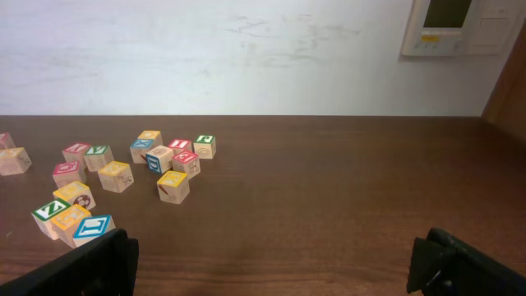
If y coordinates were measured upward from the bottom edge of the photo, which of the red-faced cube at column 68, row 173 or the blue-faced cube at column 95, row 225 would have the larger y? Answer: the red-faced cube
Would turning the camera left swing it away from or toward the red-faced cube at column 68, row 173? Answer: toward
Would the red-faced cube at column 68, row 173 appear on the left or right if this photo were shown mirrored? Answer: right
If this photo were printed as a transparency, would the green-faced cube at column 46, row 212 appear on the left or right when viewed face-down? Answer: right
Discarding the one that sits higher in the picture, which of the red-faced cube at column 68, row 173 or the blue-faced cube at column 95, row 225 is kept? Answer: the blue-faced cube
